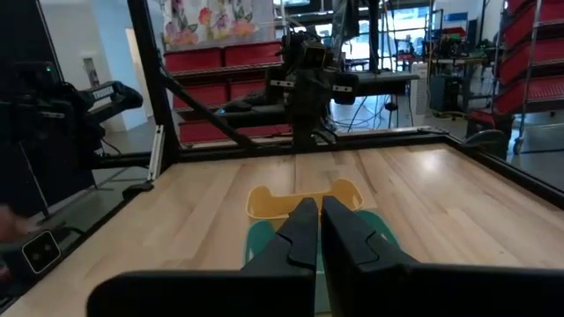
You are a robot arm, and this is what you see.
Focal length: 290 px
1. How much farther from the camera is the spot at <412, 244> than the spot at <332, 217>? A rough figure will do.
The gap is 0.3 m.
2. what is distance between the spot at <412, 244> and the spot at <170, 27>
A rough figure will do.
Around 2.5 m.
3. Pick the farther one: the spot at <443, 136> or the spot at <264, 39>.
It's the spot at <264, 39>.
